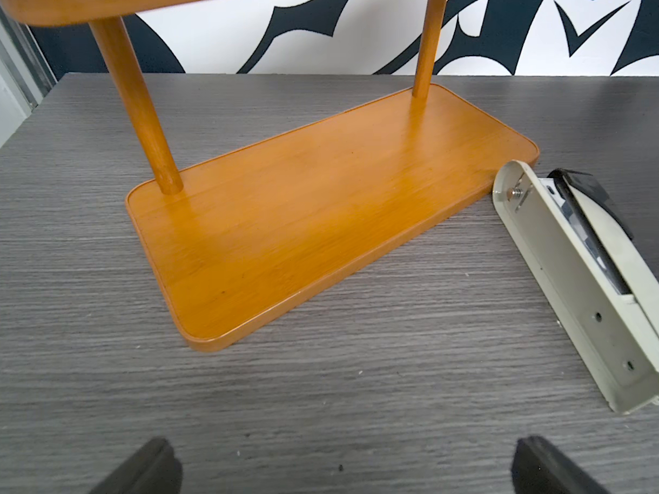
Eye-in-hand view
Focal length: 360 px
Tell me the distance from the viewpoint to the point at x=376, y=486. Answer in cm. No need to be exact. 15 centimetres.
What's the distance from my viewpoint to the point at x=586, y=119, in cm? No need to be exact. It's roughly 35 centimetres from the lens.
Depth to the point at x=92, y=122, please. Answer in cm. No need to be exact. The depth is 33 centimetres.
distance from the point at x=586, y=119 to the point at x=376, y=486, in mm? 369 millimetres
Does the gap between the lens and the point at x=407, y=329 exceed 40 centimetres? no
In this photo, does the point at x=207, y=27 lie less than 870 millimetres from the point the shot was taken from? yes
